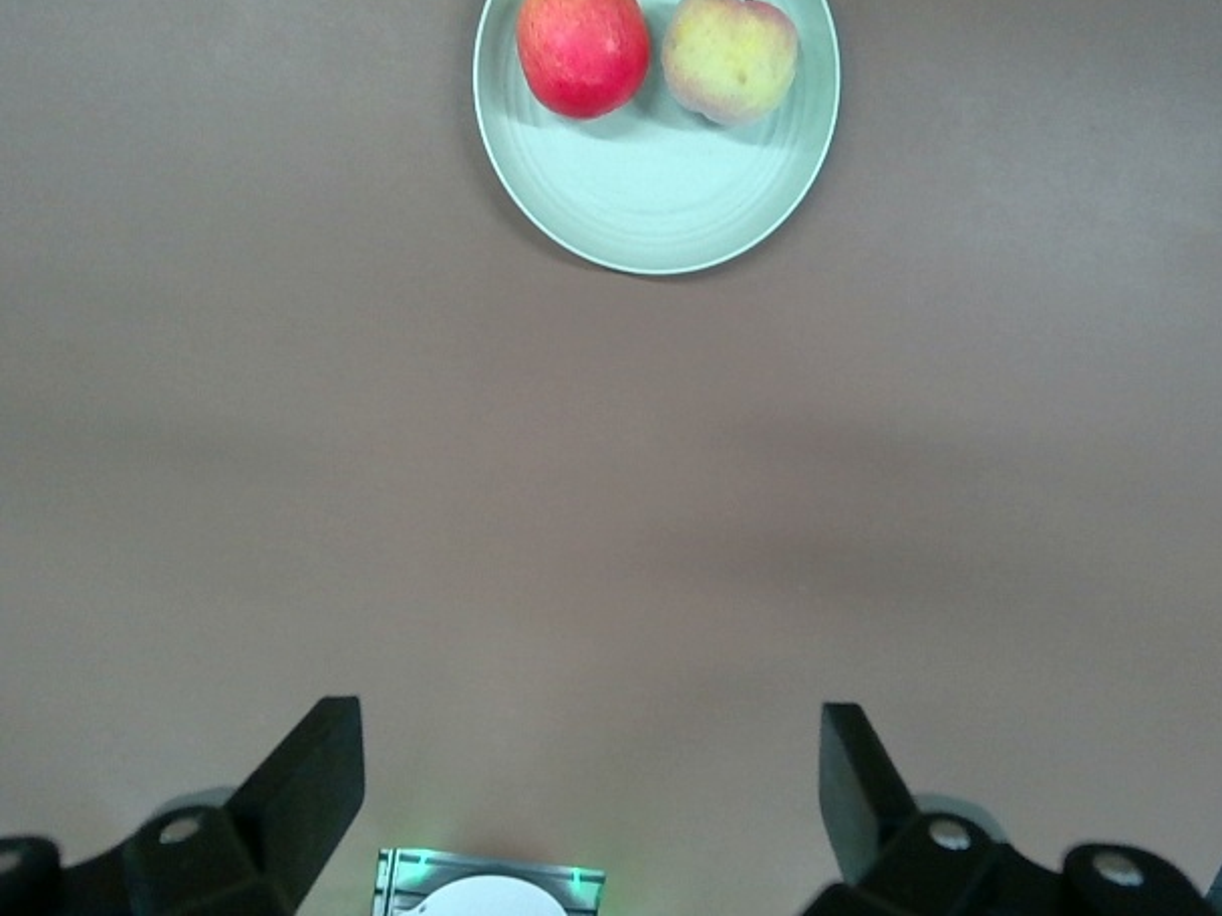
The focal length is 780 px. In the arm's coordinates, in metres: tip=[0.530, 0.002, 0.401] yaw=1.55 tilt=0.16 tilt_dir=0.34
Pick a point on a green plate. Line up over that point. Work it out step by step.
Green plate: at (653, 204)
Spot straight below the gripper: (594, 370)
Offset right in the picture ≈ 0.042 m
Offset up in the picture ≈ 0.111 m
Picture right, in the arm's axes = (cos(yaw), sin(yaw)) = (cos(1.55), sin(1.55)) = (0.021, 1.000)
Picture up, in the arm's axes = (-sin(yaw), cos(yaw)) = (-1.000, 0.021)
Move = offset right × picture right + offset up × picture up = 0.042 × (0.021, 1.000) + 0.111 × (-1.000, 0.021) = (-0.110, 0.044) m
New position = tip + move = (0.530, 0.002) + (-0.110, 0.044) = (0.420, 0.046) m
Distance to move = √((-0.110)² + 0.044²) = 0.118 m
Already lined up (within 0.02 m)? 0.118 ≥ 0.02, so no
